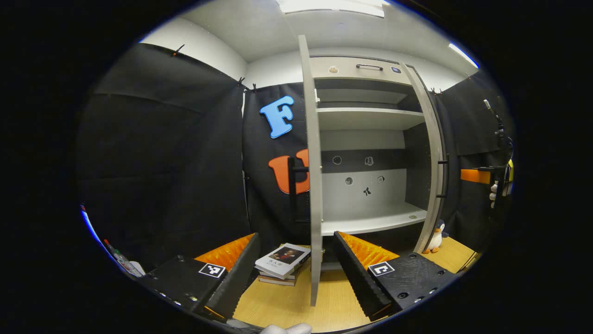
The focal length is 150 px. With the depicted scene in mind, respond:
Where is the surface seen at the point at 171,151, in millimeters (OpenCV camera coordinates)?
(-581, -91, 502)

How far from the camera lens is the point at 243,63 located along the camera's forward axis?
54.77 inches

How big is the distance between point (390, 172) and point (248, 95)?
1.17 metres

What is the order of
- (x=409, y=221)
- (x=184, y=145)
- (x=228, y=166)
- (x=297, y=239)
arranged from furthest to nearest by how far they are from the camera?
(x=297, y=239) → (x=228, y=166) → (x=184, y=145) → (x=409, y=221)

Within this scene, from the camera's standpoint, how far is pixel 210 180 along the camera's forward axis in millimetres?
742

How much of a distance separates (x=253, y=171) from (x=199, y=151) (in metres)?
0.44

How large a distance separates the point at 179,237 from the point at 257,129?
945mm

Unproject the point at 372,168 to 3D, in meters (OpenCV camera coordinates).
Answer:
(0.366, -0.003, 0.642)

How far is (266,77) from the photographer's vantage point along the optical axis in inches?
56.58

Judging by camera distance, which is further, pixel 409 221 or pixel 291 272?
pixel 291 272

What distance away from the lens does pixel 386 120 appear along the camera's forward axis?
1.591 feet

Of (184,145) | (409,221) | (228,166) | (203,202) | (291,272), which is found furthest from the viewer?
(228,166)

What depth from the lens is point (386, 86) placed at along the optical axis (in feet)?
1.41

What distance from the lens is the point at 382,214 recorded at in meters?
0.52

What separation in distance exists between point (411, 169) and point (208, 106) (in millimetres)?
1160

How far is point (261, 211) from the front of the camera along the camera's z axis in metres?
1.05

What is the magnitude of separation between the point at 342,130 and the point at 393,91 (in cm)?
33.4

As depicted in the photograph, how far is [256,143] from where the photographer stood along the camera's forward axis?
1027 mm

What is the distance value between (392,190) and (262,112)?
104.6 centimetres

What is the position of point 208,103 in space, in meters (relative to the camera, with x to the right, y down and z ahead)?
(-0.513, -0.437, 0.672)

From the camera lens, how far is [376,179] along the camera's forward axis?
25.20 inches

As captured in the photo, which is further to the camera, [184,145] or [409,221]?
[184,145]
